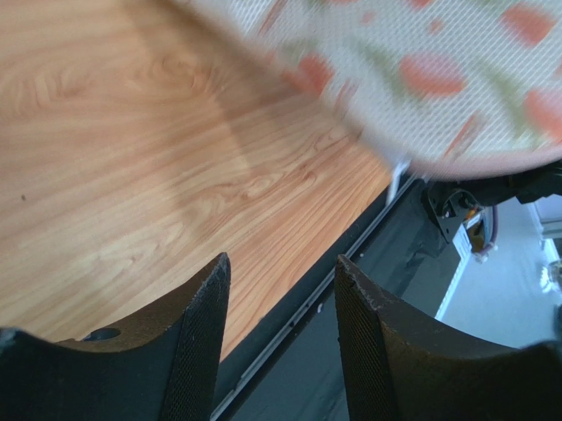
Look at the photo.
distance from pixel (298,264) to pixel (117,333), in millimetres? about 218 millimetres
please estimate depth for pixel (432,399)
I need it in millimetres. about 53 millimetres
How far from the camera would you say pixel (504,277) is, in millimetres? about 560 millimetres
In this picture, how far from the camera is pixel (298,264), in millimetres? about 285 millimetres
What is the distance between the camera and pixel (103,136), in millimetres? about 205 millimetres
